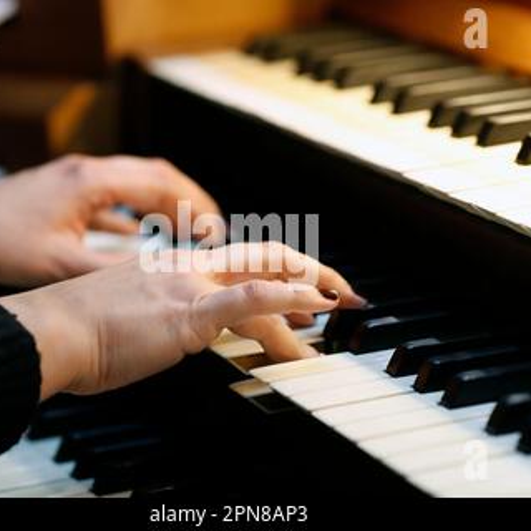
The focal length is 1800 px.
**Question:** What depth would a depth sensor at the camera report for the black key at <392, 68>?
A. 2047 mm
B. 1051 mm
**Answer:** B

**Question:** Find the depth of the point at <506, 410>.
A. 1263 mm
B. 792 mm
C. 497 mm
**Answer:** B

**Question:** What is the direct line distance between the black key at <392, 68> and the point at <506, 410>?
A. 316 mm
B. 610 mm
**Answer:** A

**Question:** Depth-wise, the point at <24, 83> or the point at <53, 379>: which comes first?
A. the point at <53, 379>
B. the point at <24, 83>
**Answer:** A

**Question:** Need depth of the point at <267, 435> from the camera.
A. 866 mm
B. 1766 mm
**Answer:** A

